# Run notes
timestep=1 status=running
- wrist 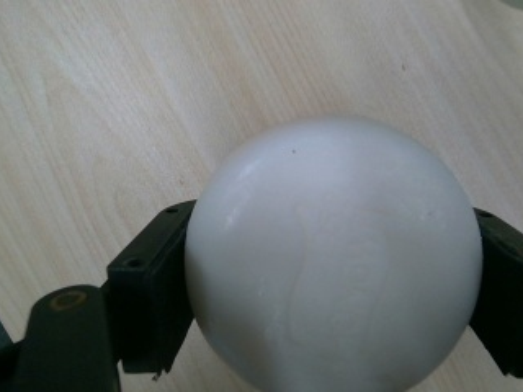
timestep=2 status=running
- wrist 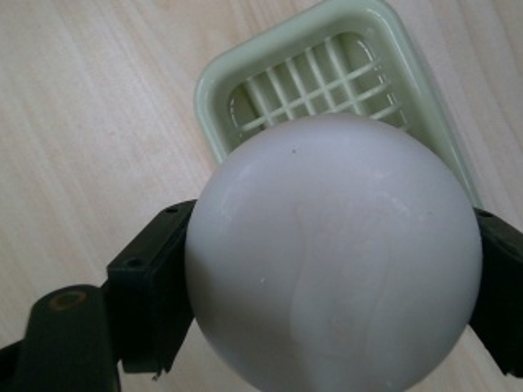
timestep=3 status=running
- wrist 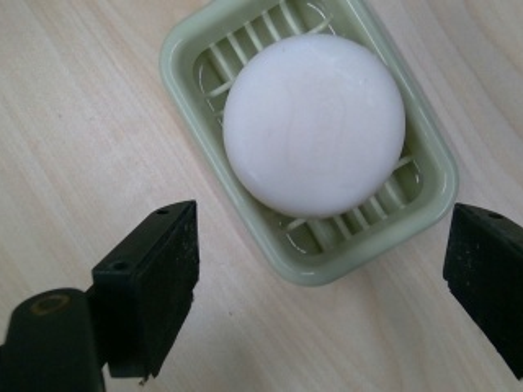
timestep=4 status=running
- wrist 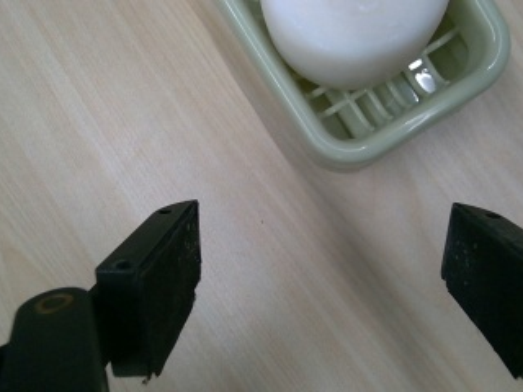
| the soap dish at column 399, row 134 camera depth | 129 mm |
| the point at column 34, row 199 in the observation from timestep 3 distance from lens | 193 mm |
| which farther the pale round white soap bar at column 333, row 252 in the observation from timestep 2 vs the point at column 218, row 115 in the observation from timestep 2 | the point at column 218, row 115 in the observation from timestep 2 |
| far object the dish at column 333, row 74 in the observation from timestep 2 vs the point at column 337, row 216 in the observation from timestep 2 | the dish at column 333, row 74 in the observation from timestep 2 |
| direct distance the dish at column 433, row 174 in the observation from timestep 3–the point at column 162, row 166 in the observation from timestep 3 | 128 mm |
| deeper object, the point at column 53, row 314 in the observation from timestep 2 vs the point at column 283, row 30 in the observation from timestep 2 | the point at column 283, row 30 in the observation from timestep 2 |
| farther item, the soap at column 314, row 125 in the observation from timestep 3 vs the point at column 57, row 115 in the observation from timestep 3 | the point at column 57, row 115 in the observation from timestep 3 |
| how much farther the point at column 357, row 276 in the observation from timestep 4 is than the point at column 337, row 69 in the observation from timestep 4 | 47 mm |
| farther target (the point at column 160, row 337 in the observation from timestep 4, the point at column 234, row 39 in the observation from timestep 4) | the point at column 234, row 39 in the observation from timestep 4 |
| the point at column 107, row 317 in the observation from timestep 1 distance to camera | 63 mm |
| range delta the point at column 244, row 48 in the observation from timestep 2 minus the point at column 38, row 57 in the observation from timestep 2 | -47 mm |
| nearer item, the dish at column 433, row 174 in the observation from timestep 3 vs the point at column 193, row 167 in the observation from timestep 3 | the dish at column 433, row 174 in the observation from timestep 3 |
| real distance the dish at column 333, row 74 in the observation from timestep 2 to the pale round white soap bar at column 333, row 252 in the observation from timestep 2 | 100 mm |
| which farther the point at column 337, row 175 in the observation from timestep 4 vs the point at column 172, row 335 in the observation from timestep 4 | the point at column 337, row 175 in the observation from timestep 4 |
